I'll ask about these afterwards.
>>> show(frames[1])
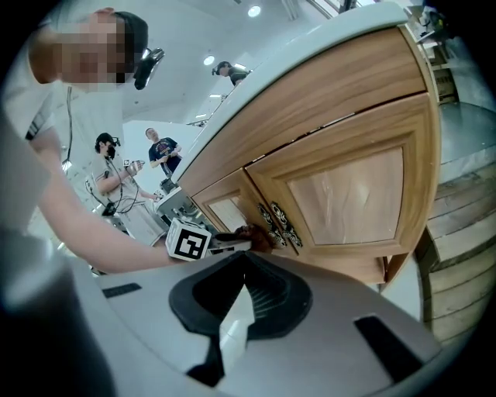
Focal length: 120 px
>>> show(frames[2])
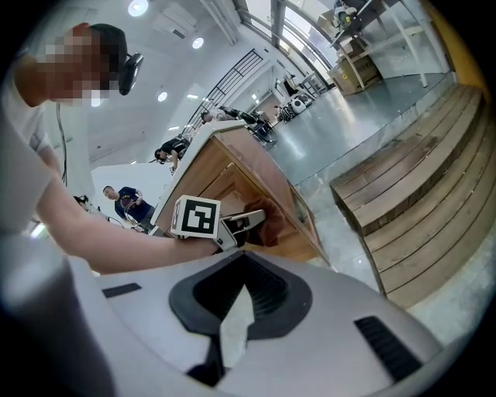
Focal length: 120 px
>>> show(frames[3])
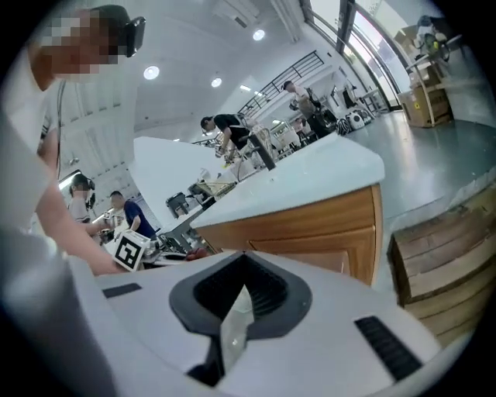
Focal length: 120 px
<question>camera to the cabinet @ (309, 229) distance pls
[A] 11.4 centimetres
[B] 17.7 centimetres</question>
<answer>[B]</answer>
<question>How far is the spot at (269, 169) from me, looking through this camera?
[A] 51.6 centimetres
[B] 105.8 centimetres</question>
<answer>[A]</answer>
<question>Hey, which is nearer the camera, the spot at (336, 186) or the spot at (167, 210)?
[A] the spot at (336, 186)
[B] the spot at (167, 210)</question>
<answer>[A]</answer>
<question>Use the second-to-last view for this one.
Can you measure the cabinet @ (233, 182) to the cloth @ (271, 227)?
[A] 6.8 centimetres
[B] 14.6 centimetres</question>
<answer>[B]</answer>
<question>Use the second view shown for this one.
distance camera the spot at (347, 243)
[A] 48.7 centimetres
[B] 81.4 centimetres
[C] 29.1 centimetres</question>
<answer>[A]</answer>
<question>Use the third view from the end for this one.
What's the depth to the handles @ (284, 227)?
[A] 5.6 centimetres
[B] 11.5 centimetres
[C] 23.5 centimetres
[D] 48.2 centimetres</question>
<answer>[C]</answer>
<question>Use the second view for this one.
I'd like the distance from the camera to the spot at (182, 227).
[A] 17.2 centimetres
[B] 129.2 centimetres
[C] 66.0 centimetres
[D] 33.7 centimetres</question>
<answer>[A]</answer>
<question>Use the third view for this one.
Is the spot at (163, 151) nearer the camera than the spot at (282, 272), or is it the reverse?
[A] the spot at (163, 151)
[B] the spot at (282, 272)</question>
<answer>[B]</answer>
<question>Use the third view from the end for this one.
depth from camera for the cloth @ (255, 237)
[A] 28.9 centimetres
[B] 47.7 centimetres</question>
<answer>[A]</answer>
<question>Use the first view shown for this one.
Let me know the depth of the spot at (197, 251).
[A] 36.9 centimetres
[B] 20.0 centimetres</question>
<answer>[B]</answer>
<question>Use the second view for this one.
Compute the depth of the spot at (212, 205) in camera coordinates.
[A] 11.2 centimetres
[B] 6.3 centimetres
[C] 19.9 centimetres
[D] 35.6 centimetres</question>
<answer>[C]</answer>
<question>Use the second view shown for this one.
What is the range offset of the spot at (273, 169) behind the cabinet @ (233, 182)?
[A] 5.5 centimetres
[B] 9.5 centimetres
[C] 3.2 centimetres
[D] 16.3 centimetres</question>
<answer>[D]</answer>
